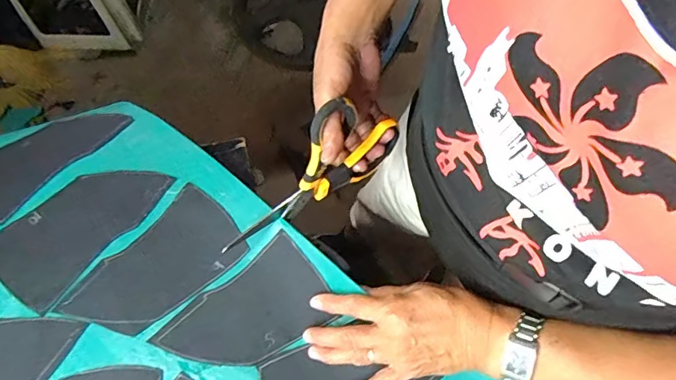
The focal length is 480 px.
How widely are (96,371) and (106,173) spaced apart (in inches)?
7.93

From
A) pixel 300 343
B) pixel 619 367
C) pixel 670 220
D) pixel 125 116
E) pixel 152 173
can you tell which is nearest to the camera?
pixel 670 220

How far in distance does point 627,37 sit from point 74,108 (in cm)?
157.4

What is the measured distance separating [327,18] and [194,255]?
0.260 meters

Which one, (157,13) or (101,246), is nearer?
(101,246)

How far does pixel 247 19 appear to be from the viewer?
57.29 inches

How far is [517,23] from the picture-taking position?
20.5 centimetres

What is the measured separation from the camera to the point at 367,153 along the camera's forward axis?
0.475 meters

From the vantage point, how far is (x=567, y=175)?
8.55 inches

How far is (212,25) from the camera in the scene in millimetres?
1485

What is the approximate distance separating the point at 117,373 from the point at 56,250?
14.2 cm

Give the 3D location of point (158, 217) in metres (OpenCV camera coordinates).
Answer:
(-0.184, 0.028, 0.497)

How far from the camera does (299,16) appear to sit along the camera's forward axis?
4.797 ft

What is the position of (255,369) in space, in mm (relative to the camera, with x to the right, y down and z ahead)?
(-75, 162, 437)

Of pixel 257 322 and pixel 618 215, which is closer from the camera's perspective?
pixel 618 215

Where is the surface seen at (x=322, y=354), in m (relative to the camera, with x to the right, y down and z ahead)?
(-0.014, 0.146, 0.427)

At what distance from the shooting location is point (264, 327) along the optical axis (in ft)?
1.478

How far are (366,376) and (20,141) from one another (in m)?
0.464

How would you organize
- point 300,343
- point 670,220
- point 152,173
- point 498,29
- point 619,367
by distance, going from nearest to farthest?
point 670,220 → point 498,29 → point 619,367 → point 300,343 → point 152,173

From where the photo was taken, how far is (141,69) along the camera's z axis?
5.109ft

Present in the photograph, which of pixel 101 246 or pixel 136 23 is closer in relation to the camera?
pixel 101 246

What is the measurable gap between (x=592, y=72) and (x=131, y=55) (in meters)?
1.601

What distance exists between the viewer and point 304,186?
17.86 inches
